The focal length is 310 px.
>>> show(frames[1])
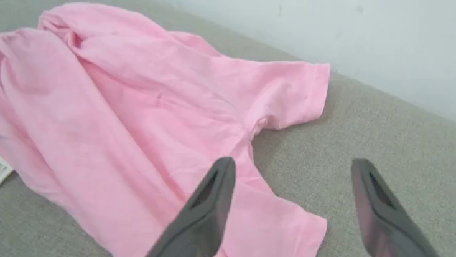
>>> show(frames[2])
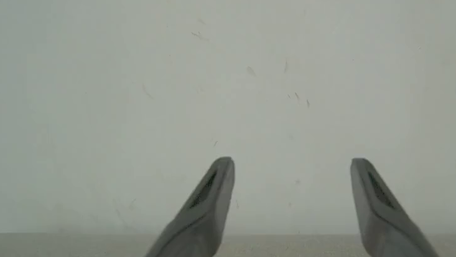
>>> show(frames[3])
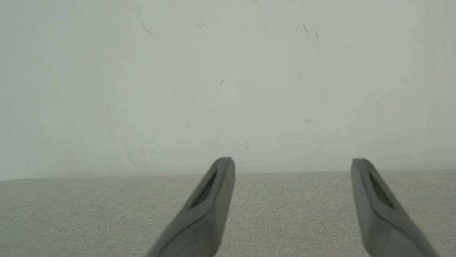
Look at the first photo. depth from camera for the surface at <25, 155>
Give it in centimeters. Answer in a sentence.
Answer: Its depth is about 24.9 centimetres.
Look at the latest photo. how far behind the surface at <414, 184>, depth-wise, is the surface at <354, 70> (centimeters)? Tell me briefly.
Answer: By about 11.5 centimetres.
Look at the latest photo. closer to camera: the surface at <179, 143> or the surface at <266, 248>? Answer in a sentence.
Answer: The surface at <266, 248> is the nearer one.
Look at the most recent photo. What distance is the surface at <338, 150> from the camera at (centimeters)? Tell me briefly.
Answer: Around 55.3 centimetres.
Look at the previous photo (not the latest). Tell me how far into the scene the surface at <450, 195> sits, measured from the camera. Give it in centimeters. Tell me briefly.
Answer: About 48.7 centimetres.
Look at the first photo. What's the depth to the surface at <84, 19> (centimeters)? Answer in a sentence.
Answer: The camera is 33.0 centimetres from the surface at <84, 19>.
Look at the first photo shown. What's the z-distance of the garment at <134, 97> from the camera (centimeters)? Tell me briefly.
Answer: 28.9 centimetres or so.
